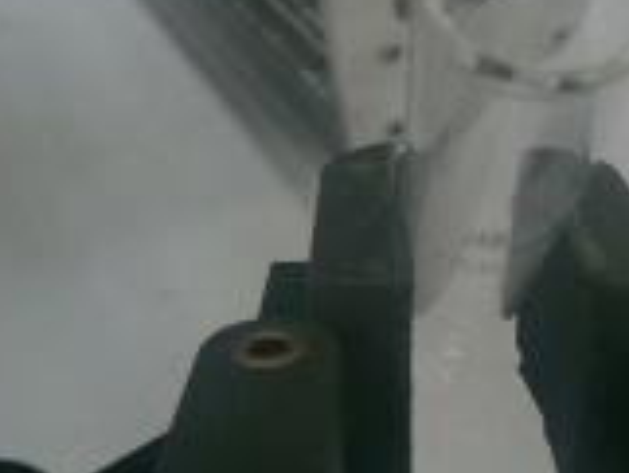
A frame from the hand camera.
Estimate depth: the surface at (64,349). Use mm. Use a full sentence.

Looking through the camera, the surface at (64,349) is about 240mm away.

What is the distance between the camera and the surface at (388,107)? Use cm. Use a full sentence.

In this image, the depth of the surface at (388,107) is roughly 25.2cm.

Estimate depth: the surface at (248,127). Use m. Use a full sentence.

The range from the camera to the surface at (248,127) is 0.280m.

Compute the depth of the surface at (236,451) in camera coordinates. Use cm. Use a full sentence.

The z-distance from the camera to the surface at (236,451) is 6.3cm.

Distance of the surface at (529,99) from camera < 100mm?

Yes.

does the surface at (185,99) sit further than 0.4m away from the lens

No.

